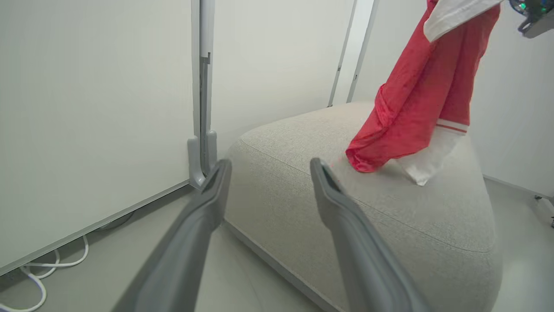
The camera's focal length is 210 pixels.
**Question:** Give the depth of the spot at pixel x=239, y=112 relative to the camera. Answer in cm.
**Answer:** 84.5

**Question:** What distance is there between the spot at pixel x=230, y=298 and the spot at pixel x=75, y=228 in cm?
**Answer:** 41.6

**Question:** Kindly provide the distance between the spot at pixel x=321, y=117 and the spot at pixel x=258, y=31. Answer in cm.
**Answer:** 39.8

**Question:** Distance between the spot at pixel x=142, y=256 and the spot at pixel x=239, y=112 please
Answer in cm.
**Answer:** 56.7

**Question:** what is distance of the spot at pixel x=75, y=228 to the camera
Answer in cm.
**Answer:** 49.1

